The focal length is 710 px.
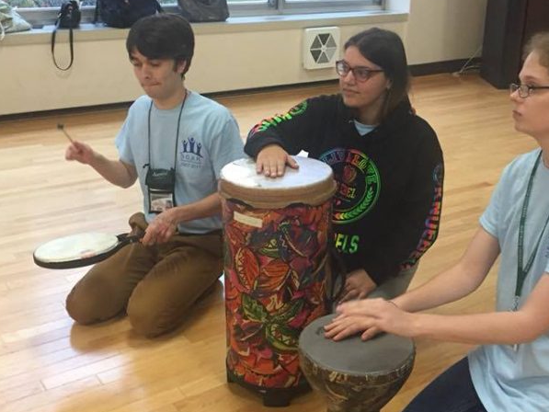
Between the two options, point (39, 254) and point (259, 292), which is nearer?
point (259, 292)

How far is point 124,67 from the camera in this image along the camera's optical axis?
4717mm

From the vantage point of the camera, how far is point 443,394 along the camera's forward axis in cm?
153

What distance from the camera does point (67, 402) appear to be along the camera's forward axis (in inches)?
72.6

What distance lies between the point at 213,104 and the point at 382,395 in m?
1.12

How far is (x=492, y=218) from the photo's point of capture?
1507mm

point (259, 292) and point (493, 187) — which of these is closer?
point (259, 292)

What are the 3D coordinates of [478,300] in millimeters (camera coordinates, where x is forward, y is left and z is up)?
(2320, -676, -312)

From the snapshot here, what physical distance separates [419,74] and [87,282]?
446 cm

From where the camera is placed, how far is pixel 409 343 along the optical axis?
4.47 ft

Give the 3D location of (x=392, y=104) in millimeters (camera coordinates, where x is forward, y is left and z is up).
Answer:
(1821, -304, 263)

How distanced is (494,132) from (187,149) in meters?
2.75

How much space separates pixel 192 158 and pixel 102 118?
8.81ft

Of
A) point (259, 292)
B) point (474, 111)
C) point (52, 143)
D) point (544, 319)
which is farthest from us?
point (474, 111)

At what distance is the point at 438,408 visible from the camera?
151 centimetres

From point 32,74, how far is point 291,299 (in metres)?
3.33

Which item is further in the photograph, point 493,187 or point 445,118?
point 445,118

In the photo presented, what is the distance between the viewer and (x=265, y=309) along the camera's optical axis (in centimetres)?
169

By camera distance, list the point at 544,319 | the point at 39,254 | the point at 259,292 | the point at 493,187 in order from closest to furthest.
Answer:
the point at 544,319 < the point at 259,292 < the point at 39,254 < the point at 493,187

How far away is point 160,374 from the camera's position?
195 centimetres

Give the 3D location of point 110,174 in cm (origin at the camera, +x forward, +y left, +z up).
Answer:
(224, 50, 10)

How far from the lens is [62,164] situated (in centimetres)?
373

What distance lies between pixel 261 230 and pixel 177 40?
0.70 metres
